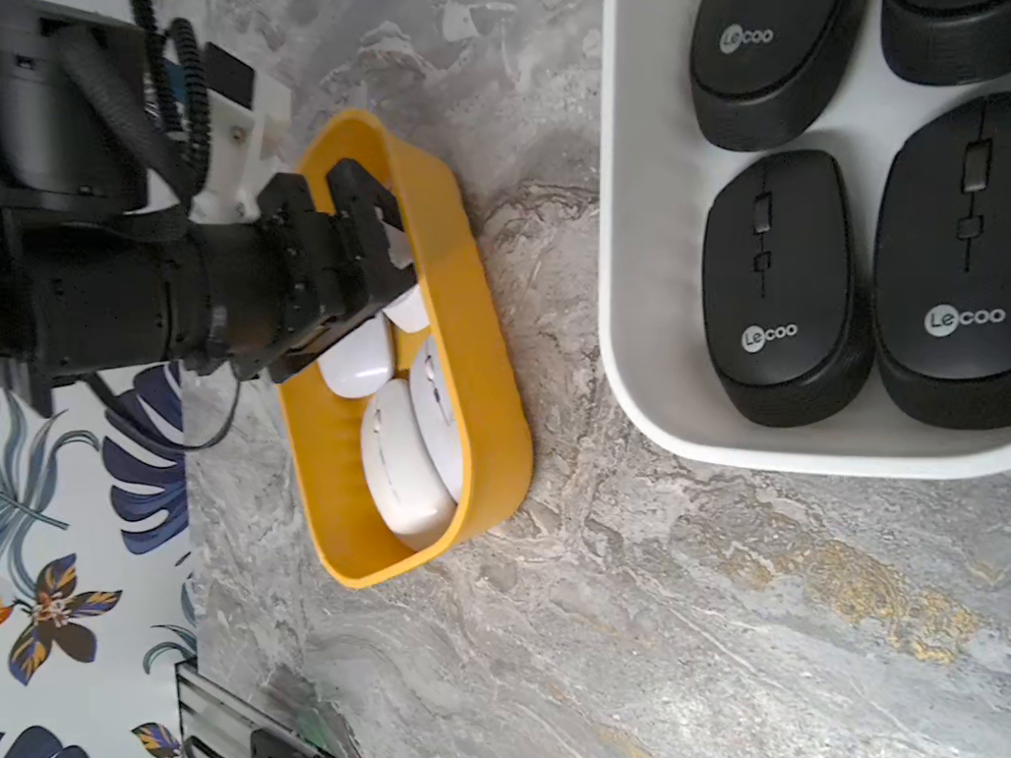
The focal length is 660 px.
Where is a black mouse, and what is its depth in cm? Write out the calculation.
Pixel: (781, 4)
Endpoints: (701, 0), (855, 38)
Apparent span = sqrt((855 - 701)^2 + (38 - 0)^2) = 159 px
Real span ≈ 5.9 cm
Distance = focal length * real span / apparent span = 660 * 5.9 / 159 = 24.5 cm
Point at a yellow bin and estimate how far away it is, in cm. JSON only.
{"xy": [362, 553], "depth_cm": 42.7}
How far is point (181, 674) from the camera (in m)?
0.771
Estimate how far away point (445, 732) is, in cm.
44.5
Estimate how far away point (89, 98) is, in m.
0.209
